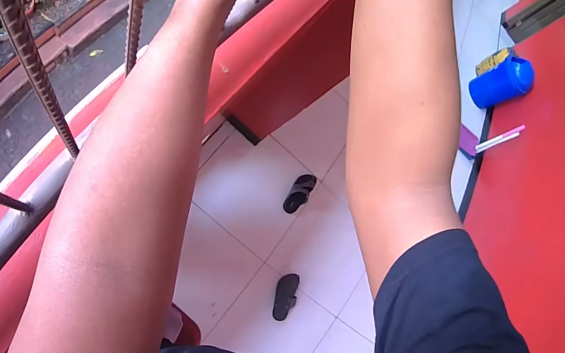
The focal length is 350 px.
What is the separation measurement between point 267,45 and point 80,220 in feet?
1.882

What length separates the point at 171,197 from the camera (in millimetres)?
210

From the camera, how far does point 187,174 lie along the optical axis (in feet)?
0.743

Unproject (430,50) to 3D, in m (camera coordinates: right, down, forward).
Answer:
(0.101, -0.080, 0.205)

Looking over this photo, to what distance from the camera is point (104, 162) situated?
0.183 m

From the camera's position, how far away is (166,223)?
0.677 feet

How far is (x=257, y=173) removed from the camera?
190.6 centimetres

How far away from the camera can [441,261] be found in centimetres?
20.9

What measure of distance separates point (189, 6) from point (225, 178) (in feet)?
5.426

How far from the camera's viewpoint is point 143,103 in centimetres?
20.6

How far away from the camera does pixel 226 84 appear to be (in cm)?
60.5

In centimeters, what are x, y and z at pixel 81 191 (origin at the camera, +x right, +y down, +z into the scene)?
(-11.4, 1.1, 17.5)

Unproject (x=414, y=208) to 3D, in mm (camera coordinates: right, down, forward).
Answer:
(98, 25, 244)

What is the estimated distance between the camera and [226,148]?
189.4 centimetres
